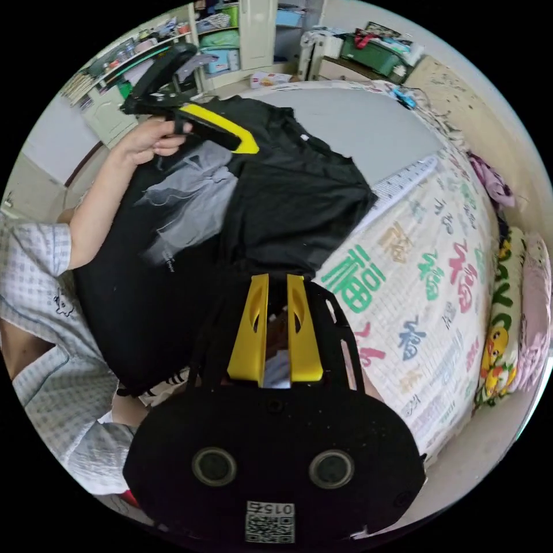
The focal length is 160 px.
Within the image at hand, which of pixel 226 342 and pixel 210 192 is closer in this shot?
pixel 226 342

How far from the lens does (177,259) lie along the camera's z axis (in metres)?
0.30

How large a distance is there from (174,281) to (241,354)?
0.976ft

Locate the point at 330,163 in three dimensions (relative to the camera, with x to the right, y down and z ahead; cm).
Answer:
(13.3, -27.4, 31.3)

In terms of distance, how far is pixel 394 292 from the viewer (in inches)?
12.17

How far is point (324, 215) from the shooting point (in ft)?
0.99

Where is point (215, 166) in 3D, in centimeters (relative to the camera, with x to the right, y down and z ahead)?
(-13.9, -26.9, 31.5)

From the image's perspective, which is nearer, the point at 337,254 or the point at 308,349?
the point at 308,349

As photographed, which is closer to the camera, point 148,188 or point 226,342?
point 226,342

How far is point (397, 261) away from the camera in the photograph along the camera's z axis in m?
0.32

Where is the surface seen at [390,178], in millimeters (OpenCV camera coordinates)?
(335, -294, 343)

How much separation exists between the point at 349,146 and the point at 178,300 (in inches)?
23.41

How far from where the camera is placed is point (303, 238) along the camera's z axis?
291 millimetres

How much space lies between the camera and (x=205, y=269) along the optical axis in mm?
300

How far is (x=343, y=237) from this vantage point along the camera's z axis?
29.6 centimetres

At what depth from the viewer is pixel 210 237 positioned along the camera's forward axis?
30.3 centimetres

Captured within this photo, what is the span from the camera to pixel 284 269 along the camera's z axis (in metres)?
0.28

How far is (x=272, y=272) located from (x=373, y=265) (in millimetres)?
222

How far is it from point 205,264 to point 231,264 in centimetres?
5.3

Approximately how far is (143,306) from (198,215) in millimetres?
230

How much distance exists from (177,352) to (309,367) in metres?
0.33
